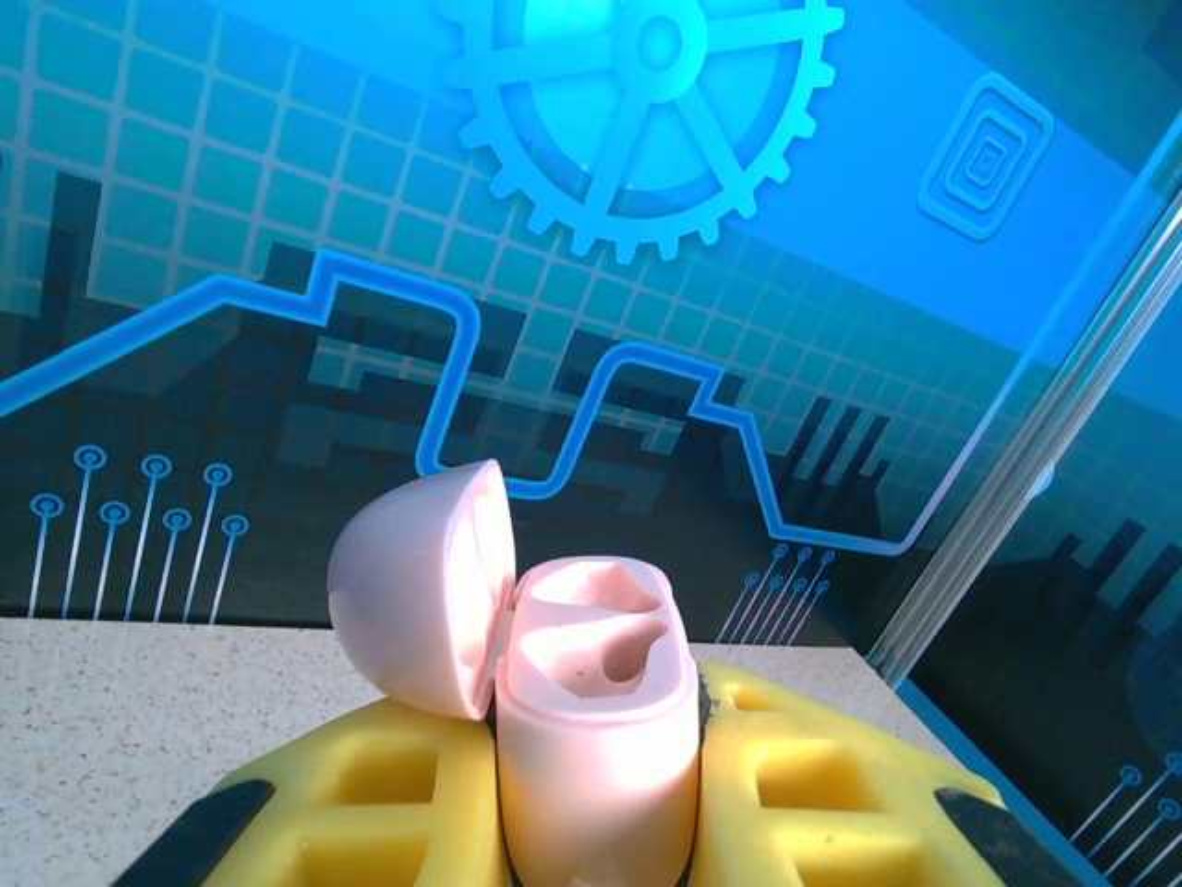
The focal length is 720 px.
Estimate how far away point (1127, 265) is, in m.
0.748
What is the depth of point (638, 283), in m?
0.546
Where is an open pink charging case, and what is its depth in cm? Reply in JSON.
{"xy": [595, 712], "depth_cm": 6.2}
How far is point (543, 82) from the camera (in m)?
0.453
